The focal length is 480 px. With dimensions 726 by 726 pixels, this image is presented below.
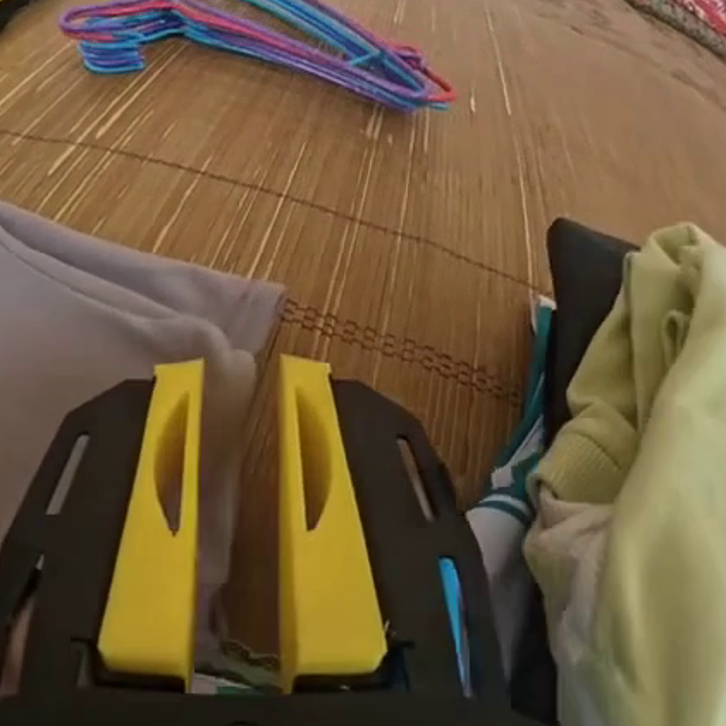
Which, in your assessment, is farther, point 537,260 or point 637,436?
point 537,260

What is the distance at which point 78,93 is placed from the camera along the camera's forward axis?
1.307 ft

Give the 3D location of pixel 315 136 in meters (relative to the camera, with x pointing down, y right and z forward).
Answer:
(-0.221, -0.038, 0.443)

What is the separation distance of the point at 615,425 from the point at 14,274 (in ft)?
1.167

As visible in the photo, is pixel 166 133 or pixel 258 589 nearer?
pixel 258 589

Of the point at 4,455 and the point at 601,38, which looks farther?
the point at 601,38

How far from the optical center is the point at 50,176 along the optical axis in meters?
0.334

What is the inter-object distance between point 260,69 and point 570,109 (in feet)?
1.485

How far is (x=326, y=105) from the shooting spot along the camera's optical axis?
47.8 centimetres

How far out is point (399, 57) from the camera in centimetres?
46.4

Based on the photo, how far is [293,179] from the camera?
15.86 inches

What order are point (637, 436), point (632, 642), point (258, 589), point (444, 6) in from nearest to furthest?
point (632, 642)
point (637, 436)
point (258, 589)
point (444, 6)

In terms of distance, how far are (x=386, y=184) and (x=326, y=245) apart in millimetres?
105

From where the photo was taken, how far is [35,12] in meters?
0.481

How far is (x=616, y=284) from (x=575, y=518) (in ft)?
0.480

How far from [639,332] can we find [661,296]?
0.98 inches

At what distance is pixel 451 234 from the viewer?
1.381 feet

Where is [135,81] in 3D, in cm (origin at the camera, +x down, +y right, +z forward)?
(-30.8, -22.8, 42.6)

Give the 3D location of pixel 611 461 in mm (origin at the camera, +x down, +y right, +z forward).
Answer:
(40, 108, 196)

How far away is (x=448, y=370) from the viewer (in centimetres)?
34.9

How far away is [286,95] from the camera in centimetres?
47.0

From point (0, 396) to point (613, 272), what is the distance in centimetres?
36.0

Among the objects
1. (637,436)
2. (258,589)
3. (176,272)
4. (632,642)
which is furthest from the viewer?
(176,272)
